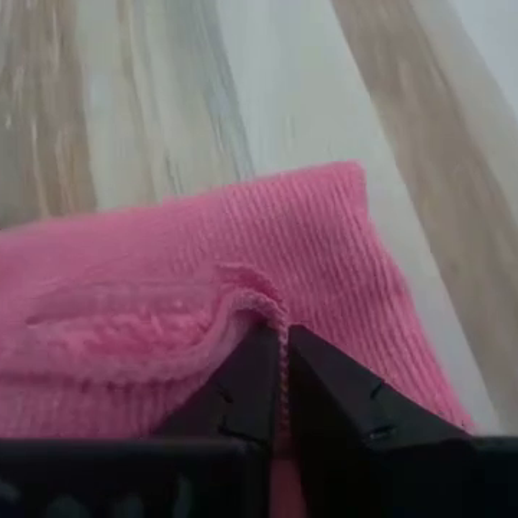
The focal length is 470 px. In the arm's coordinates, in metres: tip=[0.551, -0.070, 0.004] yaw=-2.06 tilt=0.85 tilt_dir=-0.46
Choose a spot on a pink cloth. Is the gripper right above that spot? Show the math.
Pink cloth: at (48, 333)
Spot straight below the gripper: (277, 355)
Offset right in the image ≈ -0.054 m
Offset up in the image ≈ 0.001 m
Image right, in the arm's axes = (cos(yaw), sin(yaw)) = (cos(-2.06), sin(-2.06)) = (-0.470, -0.883)
Image up, in the arm's axes = (-sin(yaw), cos(yaw)) = (0.883, -0.470)
Move = offset right × image right + offset up × image up = -0.054 × (-0.470, -0.883) + 0.001 × (0.883, -0.470) = (0.026, 0.047) m
Target = tip + move = (0.551, -0.070) + (0.026, 0.047) = (0.577, -0.023) m
Distance to move = √(0.026² + 0.047²) = 0.054 m
Lined up (within 0.02 m)? 0.054 ≥ 0.02, so no
